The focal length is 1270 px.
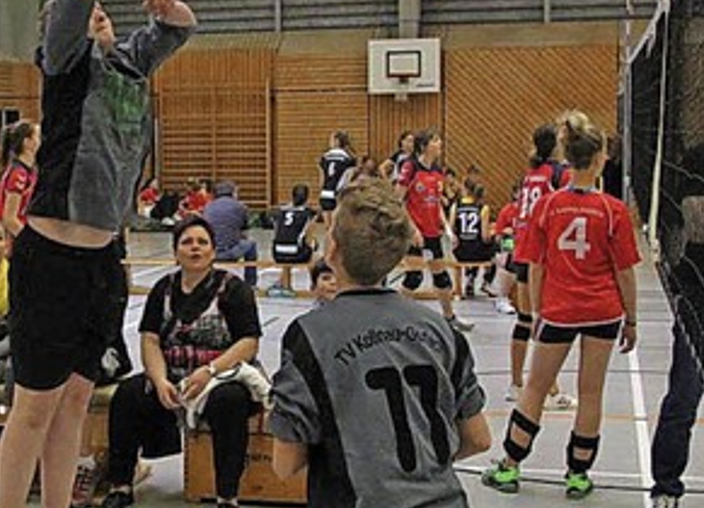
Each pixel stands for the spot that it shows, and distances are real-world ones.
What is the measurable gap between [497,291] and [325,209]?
6.23 ft

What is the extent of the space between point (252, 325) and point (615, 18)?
16013 millimetres

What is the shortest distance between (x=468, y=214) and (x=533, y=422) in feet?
20.7

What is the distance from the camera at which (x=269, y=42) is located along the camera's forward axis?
21438mm

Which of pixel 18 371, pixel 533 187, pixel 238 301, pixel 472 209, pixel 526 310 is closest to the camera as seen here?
pixel 18 371

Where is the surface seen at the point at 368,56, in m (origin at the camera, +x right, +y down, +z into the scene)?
(0.28, -3.16, 20.41)

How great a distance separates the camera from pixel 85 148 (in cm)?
353

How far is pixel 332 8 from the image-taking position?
21358 mm

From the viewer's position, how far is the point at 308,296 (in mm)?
12237

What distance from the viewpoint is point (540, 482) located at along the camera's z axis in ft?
19.1

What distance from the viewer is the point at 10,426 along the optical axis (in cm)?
370

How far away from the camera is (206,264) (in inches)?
213

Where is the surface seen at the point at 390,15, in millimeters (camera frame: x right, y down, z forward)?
(644, -3933, 21053)

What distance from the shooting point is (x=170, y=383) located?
5.38 meters

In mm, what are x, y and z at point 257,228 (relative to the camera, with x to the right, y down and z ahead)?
(-1558, -416, 20994)

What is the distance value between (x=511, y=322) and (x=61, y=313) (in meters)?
7.33

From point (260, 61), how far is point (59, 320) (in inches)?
709

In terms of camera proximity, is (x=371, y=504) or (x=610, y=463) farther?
(x=610, y=463)

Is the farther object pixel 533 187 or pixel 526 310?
pixel 533 187

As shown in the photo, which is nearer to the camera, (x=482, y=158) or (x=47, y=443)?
(x=47, y=443)

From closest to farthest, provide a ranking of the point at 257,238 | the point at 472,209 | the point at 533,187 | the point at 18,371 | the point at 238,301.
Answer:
the point at 18,371, the point at 238,301, the point at 533,187, the point at 472,209, the point at 257,238

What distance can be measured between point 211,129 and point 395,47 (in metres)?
3.68

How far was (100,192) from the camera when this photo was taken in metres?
3.54
